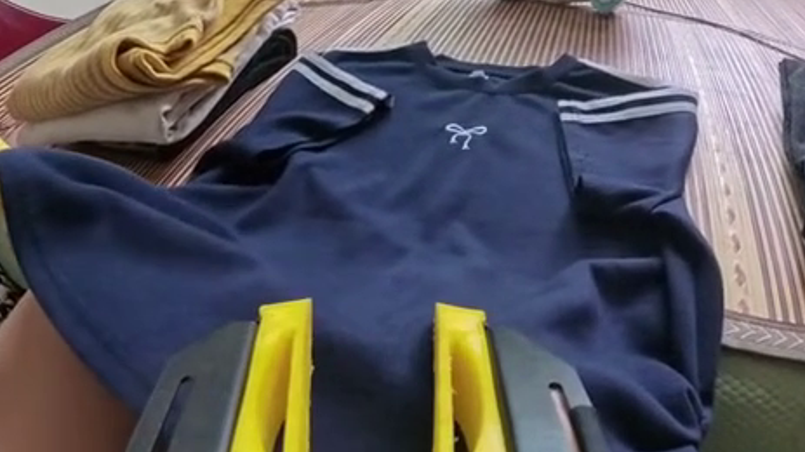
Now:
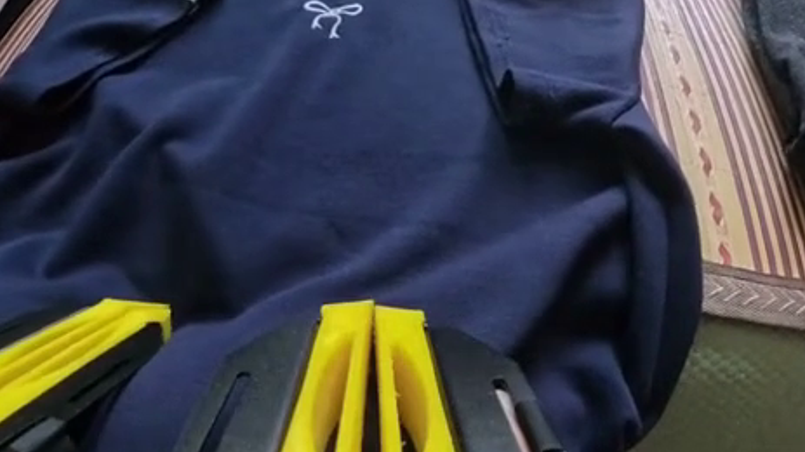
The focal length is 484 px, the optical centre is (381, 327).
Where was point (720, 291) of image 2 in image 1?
[737, 331]
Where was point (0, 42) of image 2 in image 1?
[219, 119]
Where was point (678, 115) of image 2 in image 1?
[717, 211]
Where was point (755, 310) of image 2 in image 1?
[767, 346]
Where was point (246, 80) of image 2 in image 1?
[401, 174]
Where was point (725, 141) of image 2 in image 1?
[755, 229]
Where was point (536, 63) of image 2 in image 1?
[604, 171]
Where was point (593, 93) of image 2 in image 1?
[642, 190]
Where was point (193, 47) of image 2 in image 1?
[365, 145]
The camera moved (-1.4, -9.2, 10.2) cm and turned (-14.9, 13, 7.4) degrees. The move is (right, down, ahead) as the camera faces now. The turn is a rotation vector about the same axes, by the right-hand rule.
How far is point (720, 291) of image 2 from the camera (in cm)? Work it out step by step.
In image 1: (737, 331)
Lens distortion: too large to triangulate
Depth ≈ 24.5 cm
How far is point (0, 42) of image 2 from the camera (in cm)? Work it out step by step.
In image 1: (219, 119)
Lens distortion: too large to triangulate
Depth ≈ 34.5 cm
